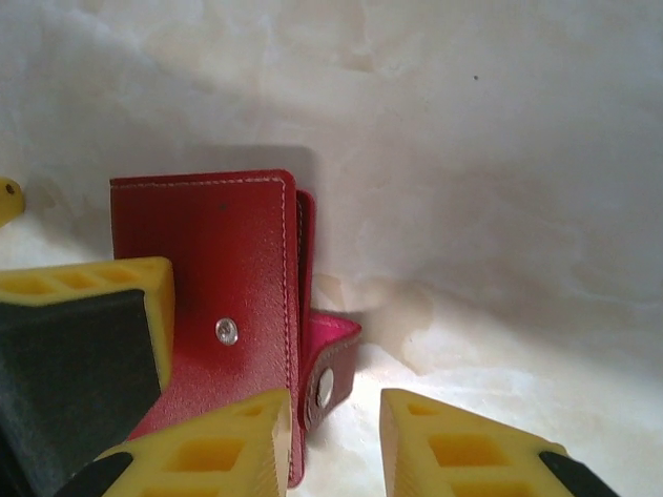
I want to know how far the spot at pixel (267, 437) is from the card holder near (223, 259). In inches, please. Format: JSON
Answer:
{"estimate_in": 2.9}
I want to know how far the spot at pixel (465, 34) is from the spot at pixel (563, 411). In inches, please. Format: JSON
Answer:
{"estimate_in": 4.3}
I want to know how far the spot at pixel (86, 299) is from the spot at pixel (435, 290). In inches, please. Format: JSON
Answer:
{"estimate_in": 3.7}
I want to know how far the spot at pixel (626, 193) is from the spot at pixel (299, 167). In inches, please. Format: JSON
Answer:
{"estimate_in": 3.6}
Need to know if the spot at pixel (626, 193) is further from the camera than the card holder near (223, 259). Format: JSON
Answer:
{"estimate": false}
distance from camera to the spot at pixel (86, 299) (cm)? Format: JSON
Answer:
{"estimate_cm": 9.3}
